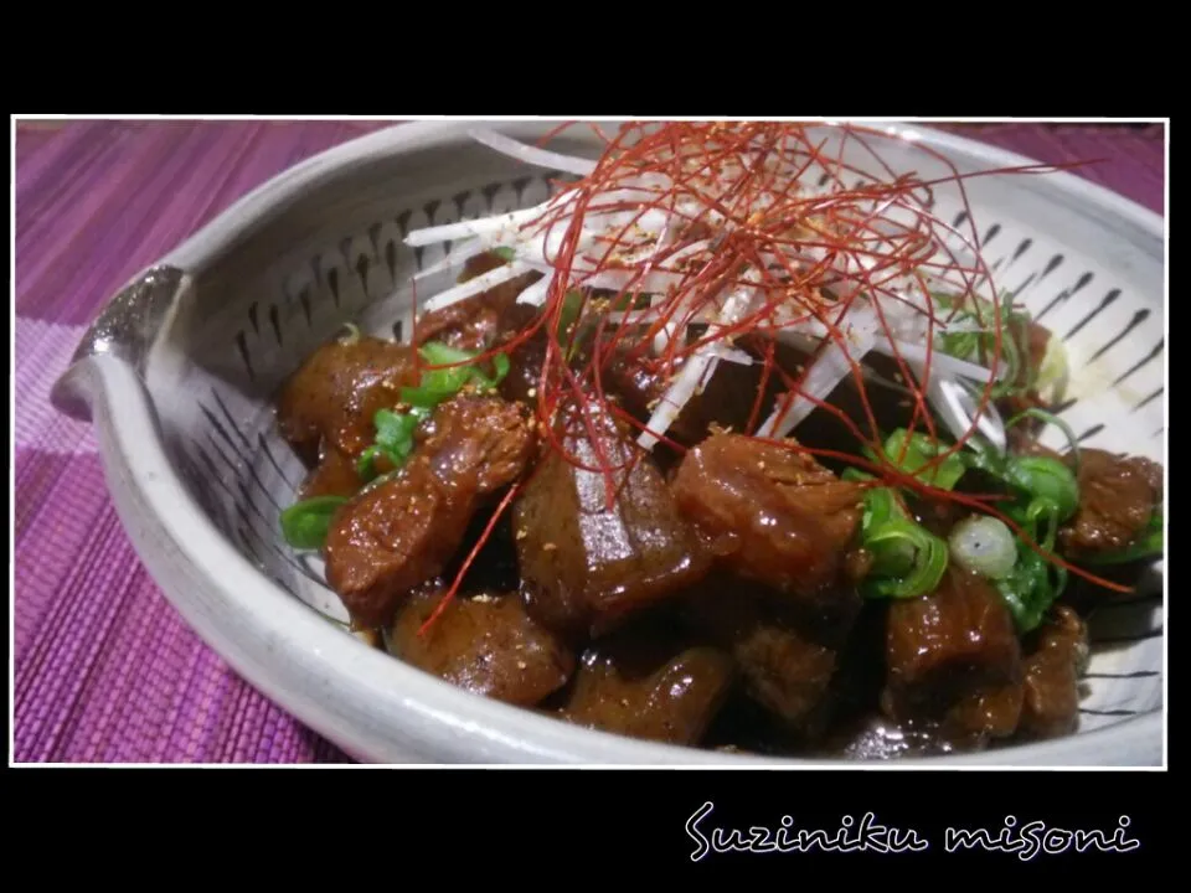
The width of the sliced green onion seen at column 898, row 550 is 1.2 cm.
Along the camera's viewing axis, the glossy brown meat seen at column 424, row 504 is 17.1 cm out.
In this photo, of the sliced green onion seen at column 898, row 550 and the white scallion piece seen at column 532, row 153, the one closer to the camera is the sliced green onion.
From the image, the width of the white scallion piece seen at column 532, row 153 is estimated at 0.3 cm.
The longest visible dimension of the sliced green onion seen at column 898, row 550 is 1.9 cm.
